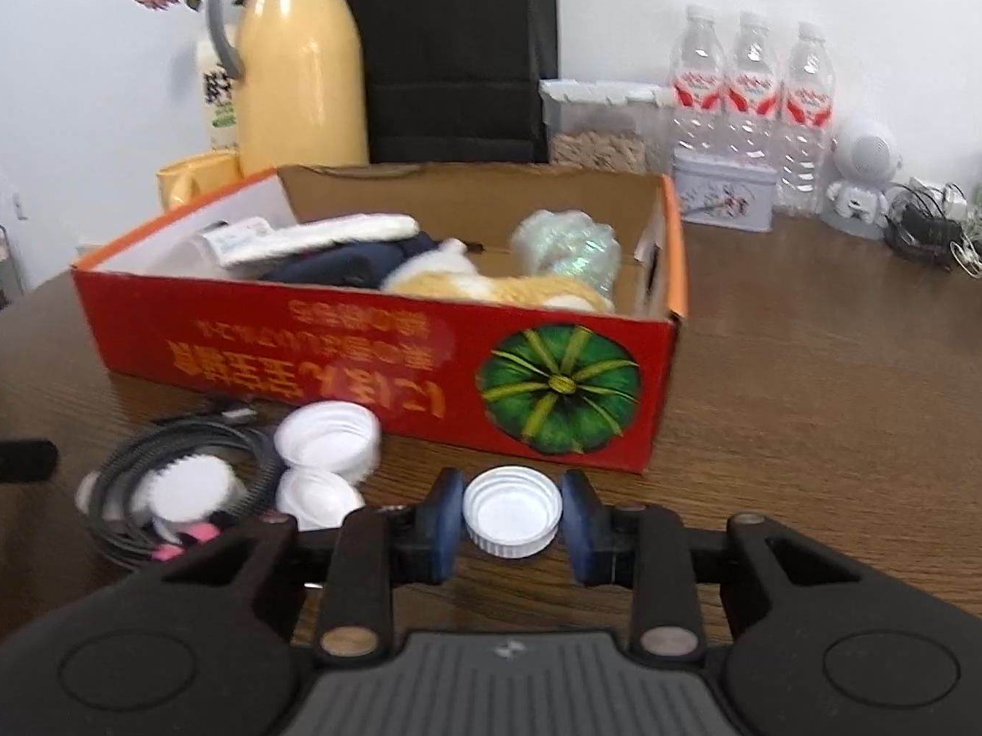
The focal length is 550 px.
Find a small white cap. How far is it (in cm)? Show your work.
Location: (512, 507)
Edge pixels: (512, 465), (512, 558)
Size in the image = 558 - 465 = 93 px
Actual size ≈ 2.2 cm
Distance = focal length * actual size / size in the image = 550 * 2.2 / 93 = 13.0 cm
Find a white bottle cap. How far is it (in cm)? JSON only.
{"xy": [334, 434], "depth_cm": 20.7}
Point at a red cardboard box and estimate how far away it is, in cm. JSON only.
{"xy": [520, 381], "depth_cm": 19.7}
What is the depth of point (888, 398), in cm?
25.0
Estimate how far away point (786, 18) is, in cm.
47.2
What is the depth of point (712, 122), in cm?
52.0
